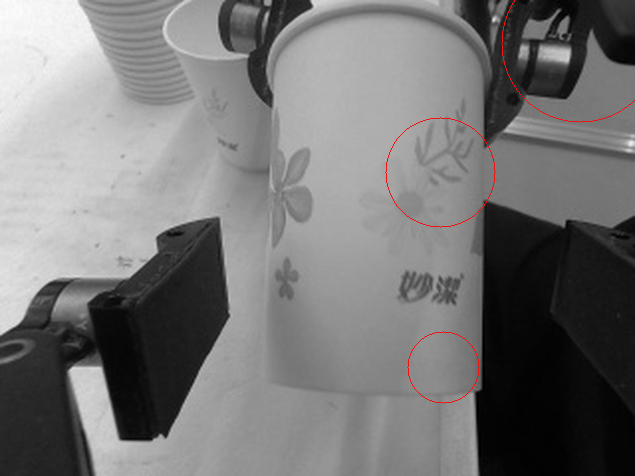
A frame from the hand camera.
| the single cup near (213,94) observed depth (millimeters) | 215 |
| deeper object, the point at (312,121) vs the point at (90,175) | point at (90,175) |
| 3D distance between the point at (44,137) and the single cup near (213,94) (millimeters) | 149 |
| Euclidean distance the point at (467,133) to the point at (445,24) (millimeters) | 24 |
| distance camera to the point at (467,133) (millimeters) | 97 |
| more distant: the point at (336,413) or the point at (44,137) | point at (44,137) |
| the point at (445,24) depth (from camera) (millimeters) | 93 |
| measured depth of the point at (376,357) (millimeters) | 85 |
